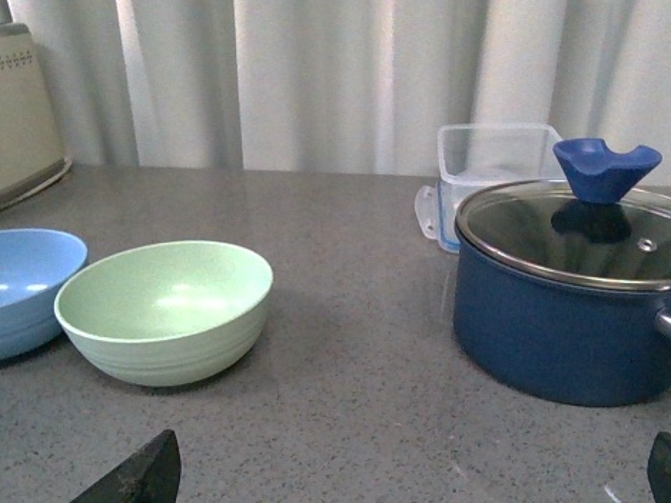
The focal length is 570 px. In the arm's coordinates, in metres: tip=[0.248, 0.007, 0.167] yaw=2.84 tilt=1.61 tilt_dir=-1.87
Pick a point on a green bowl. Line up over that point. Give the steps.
Green bowl: pixel (166, 312)
Where the gripper would land: below the image
Error right in the image ≈ -0.155 m
Error up in the image ≈ 0.297 m
Image right, in the arm's axes = (cos(yaw), sin(yaw)) = (cos(2.84), sin(2.84)) = (-0.955, 0.297)
Image up, in the arm's axes = (-sin(yaw), cos(yaw)) = (-0.297, -0.955)
Move = error right · image right + error up · image up = -0.155 · (-0.955, 0.297) + 0.297 · (-0.297, -0.955) = (0.060, -0.330) m
New position = tip + move = (0.248, 0.007) + (0.060, -0.330) = (0.308, -0.323) m
Distance to move = √(0.060² + (-0.330)²) = 0.335 m
Lined up to begin with (within 0.02 m)? 0.335 ≥ 0.02, so no
